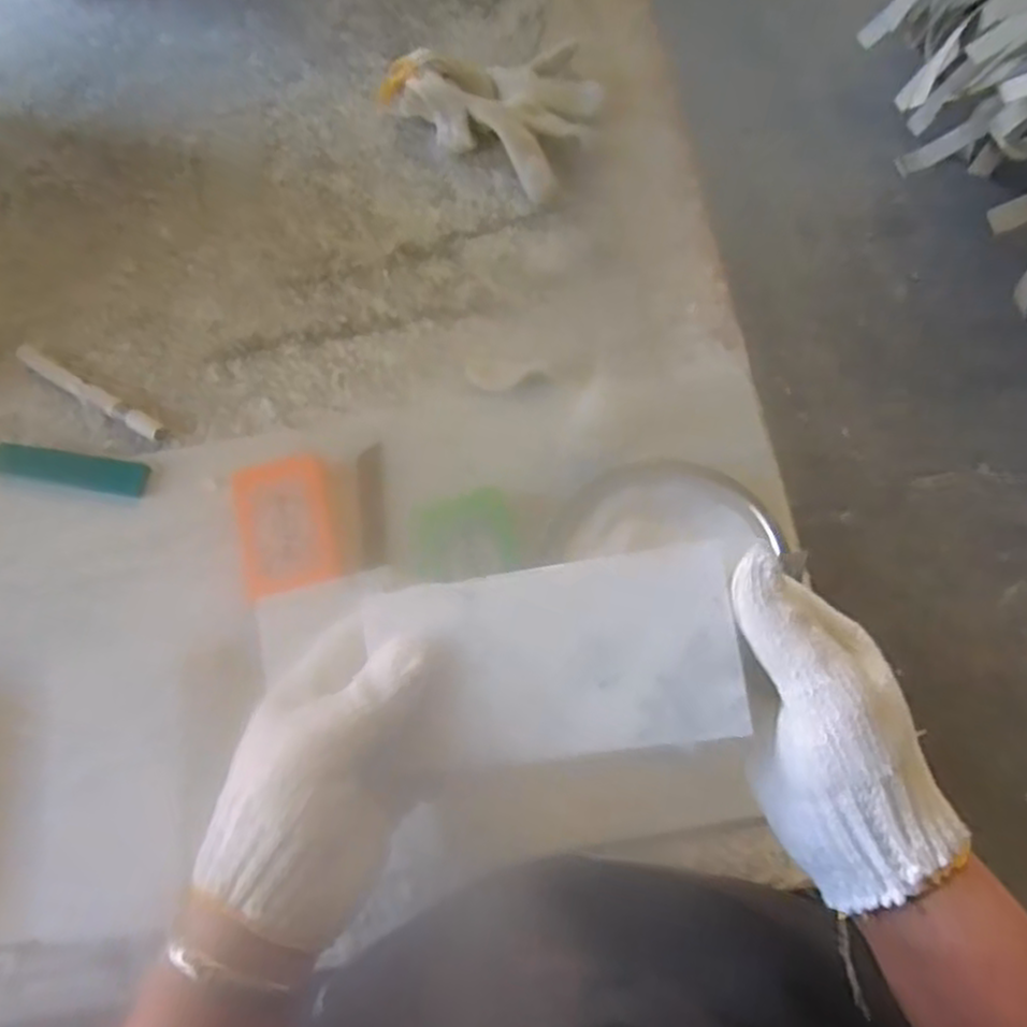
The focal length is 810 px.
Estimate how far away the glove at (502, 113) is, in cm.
63.8
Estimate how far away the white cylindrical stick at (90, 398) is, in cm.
58.6
